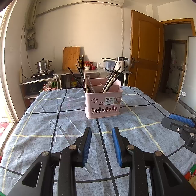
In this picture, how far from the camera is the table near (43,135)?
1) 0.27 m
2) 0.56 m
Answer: 1) 0.27 m
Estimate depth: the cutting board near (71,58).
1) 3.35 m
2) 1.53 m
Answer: 2) 1.53 m
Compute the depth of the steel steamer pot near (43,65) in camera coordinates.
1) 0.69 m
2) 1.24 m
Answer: 2) 1.24 m
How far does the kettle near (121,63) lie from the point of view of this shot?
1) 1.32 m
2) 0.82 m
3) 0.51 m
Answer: 1) 1.32 m
